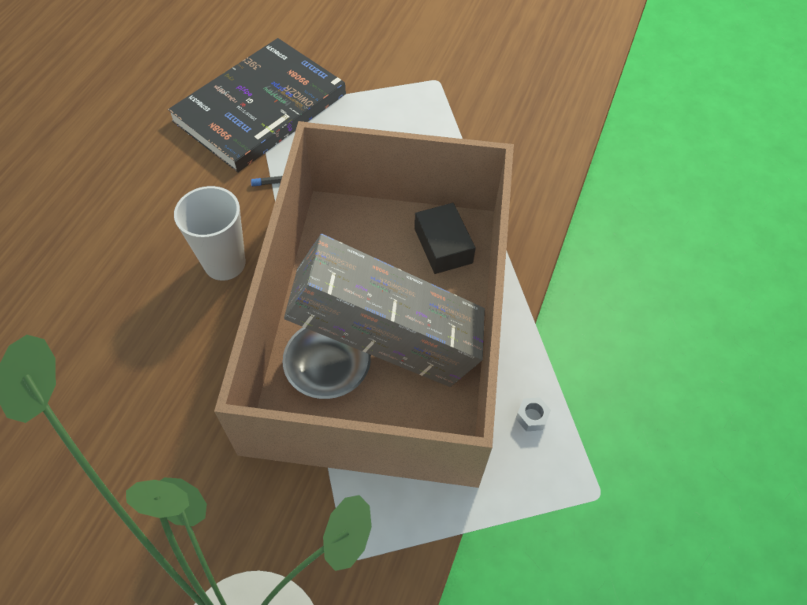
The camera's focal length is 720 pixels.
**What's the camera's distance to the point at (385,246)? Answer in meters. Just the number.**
0.920

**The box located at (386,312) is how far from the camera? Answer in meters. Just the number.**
0.729

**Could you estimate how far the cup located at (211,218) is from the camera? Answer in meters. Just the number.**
0.873

